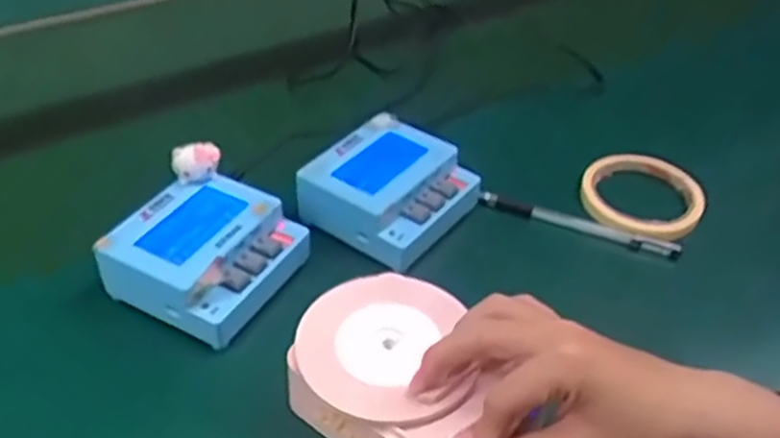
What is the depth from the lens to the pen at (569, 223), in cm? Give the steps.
Edges: (479, 197), (681, 254)
Actual size across the line of sight: about 15.8 cm
Size in pixels = sqrt((681 - 479)^2 + (254 - 197)^2) = 210 px
Focal length: about 760 px
Depth = focal length * actual size / size in pixels = 760 * 15.8 / 210 = 57.2 cm
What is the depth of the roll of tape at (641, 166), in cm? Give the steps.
Edges: (580, 182), (705, 209)
Actual size across the line of sight: about 10.0 cm
Size in pixels = sqrt((705 - 580)^2 + (209 - 182)^2) = 128 px
Depth = focal length * actual size / size in pixels = 760 * 10.0 / 128 = 59.4 cm
